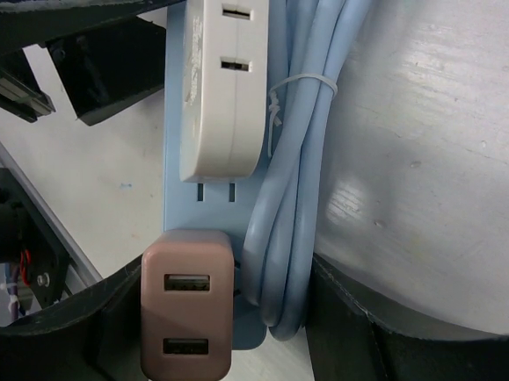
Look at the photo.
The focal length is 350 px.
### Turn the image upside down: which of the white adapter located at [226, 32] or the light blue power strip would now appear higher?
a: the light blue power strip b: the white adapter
a: the light blue power strip

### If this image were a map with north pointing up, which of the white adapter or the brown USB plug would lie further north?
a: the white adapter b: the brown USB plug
a: the white adapter

